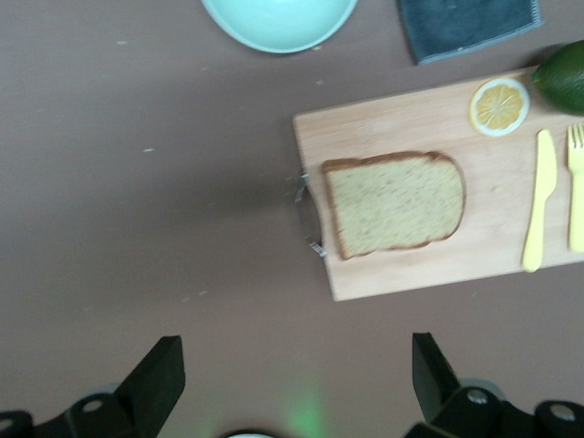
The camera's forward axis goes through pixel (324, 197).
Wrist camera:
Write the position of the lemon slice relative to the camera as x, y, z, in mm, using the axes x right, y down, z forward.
[175, -93, 387]
